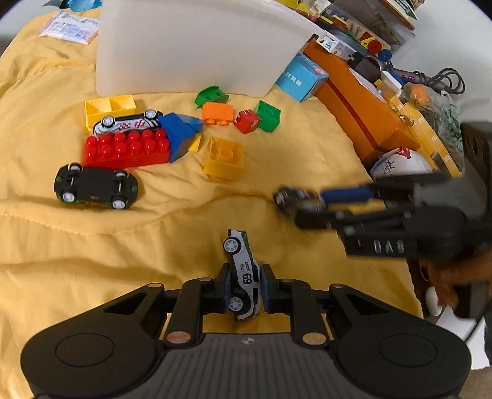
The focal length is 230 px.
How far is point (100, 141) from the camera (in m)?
0.149
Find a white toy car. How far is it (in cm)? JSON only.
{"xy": [243, 270], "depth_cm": 14.3}
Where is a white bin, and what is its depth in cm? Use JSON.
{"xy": [191, 46], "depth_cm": 18.2}
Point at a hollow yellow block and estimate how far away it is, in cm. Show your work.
Pixel: (224, 156)
Endpoints: (209, 157), (243, 166)
Size in pixels = √((243 - 209)² + (166 - 157)²) = 35 px
Real size ≈ 3.1 cm
Distance = focal length · real size / size in pixels = 230 · 3.1 / 35 = 20.4 cm
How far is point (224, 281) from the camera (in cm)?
10.8
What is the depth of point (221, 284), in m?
0.105
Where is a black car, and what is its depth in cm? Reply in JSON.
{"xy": [95, 187], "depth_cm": 13.7}
